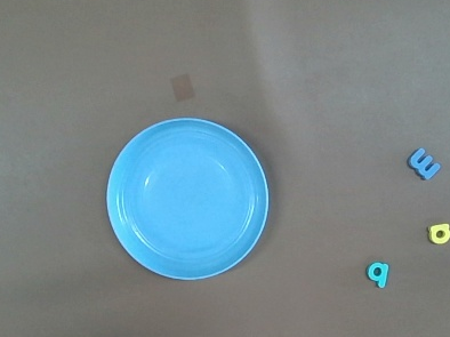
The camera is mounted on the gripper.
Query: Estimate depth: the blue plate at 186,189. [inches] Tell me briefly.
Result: Approximately 22.0 in.
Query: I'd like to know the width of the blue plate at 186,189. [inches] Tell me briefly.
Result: 7.7 in
